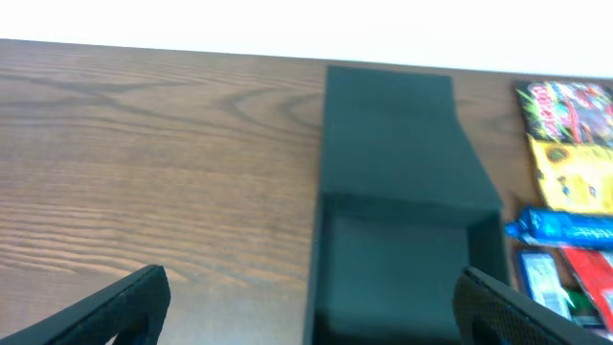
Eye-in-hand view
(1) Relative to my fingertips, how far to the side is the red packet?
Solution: 12.7 inches right
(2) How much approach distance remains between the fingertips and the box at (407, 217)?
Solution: Around 9.7 inches
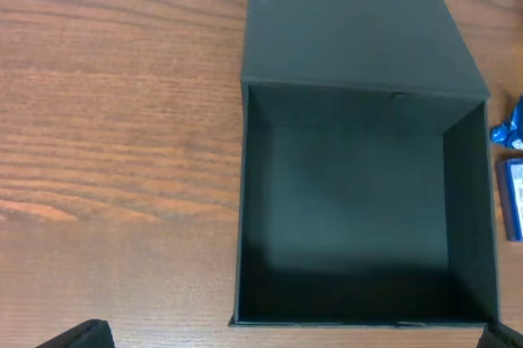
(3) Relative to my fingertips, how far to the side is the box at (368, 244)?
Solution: 2.8 inches right
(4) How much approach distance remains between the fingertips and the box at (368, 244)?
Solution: Around 9.5 inches
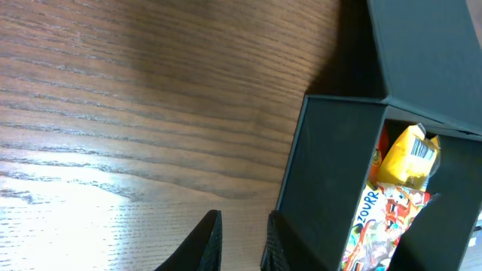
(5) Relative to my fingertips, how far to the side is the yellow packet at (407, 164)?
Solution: 6.3 inches right
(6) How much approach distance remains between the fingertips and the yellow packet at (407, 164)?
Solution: Around 5.1 inches
